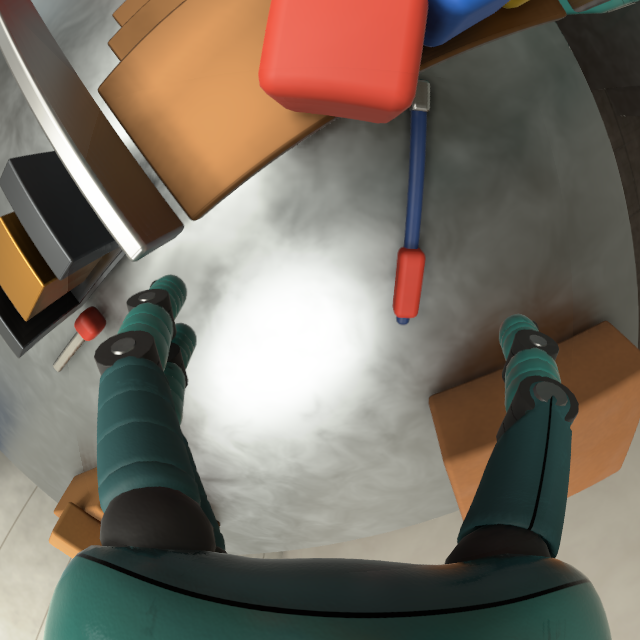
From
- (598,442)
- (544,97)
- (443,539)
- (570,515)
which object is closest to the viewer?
(544,97)

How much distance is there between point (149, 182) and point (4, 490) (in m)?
1.64

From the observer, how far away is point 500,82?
150 millimetres

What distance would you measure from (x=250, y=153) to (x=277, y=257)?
137 millimetres

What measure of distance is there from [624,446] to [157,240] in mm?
399

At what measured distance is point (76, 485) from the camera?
40.1cm

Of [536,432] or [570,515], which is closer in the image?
[536,432]

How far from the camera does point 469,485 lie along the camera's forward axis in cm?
22.1

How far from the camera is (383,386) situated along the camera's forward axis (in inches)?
10.84

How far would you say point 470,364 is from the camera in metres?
0.26

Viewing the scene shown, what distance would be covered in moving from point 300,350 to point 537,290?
0.20 m

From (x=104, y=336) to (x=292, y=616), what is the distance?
333mm

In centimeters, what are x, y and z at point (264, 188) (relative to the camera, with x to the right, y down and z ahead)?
(-3.7, -8.8, 20.2)

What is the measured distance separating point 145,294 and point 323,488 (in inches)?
13.61

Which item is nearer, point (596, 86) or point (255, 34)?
point (255, 34)

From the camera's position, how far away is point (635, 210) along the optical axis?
2.786 feet

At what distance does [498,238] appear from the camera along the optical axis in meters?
0.20

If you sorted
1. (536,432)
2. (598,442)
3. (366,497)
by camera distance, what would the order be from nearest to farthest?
(536,432) < (598,442) < (366,497)

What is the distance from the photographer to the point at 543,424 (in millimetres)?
62

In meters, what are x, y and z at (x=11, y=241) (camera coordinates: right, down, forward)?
(-0.196, -0.050, 0.134)

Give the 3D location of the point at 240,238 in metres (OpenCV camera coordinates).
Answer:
(-0.057, -0.058, 0.221)

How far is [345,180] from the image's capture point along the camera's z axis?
0.20 m

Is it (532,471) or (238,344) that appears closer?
(532,471)
